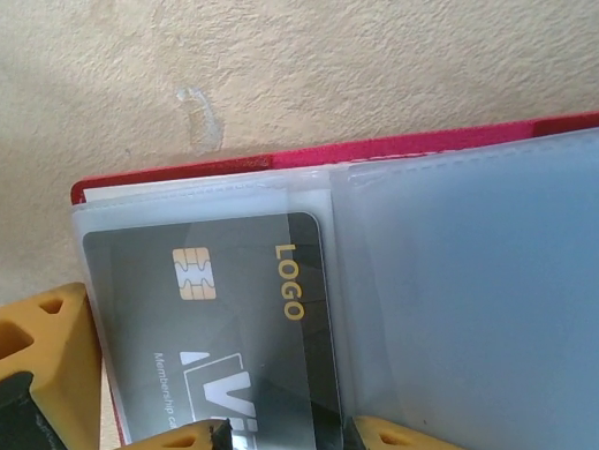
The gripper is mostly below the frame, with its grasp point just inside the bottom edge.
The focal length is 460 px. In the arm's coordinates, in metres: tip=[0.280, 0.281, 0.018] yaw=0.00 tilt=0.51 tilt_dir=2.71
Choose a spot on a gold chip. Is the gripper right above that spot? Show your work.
Gold chip: at (194, 275)
Spot straight below the gripper: (289, 438)
Error right in the picture ≈ -0.020 m
Error up in the picture ≈ 0.034 m
Picture right, in the arm's axes = (cos(yaw), sin(yaw)) = (cos(0.00), sin(0.00)) = (1.000, 0.000)
Picture up, in the arm's axes = (-sin(yaw), cos(yaw)) = (0.000, 1.000)
Move = error right · picture right + error up · picture up = -0.020 · (1.000, 0.000) + 0.034 · (0.000, 1.000) = (-0.020, 0.034) m
Target = tip + move = (0.280, 0.281) + (-0.020, 0.034) = (0.260, 0.315) m
Length of the move = √((-0.020)² + 0.034²) = 0.039 m
Lined up (within 0.02 m)? 0.039 ≥ 0.02, so no
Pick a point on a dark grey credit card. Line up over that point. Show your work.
Dark grey credit card: at (209, 300)
Spot straight below the gripper: (289, 438)
Error right in the picture ≈ -0.017 m
Error up in the picture ≈ 0.029 m
Picture right, in the arm's axes = (cos(yaw), sin(yaw)) = (cos(0.00), sin(0.00)) = (1.000, 0.000)
Picture up, in the arm's axes = (-sin(yaw), cos(yaw)) = (0.000, 1.000)
Move = error right · picture right + error up · picture up = -0.017 · (1.000, 0.000) + 0.029 · (0.000, 1.000) = (-0.017, 0.029) m
Target = tip + move = (0.280, 0.281) + (-0.017, 0.029) = (0.263, 0.310) m
Length of the move = √((-0.017)² + 0.029²) = 0.034 m
Lined up already (within 0.02 m)? 0.034 ≥ 0.02, so no
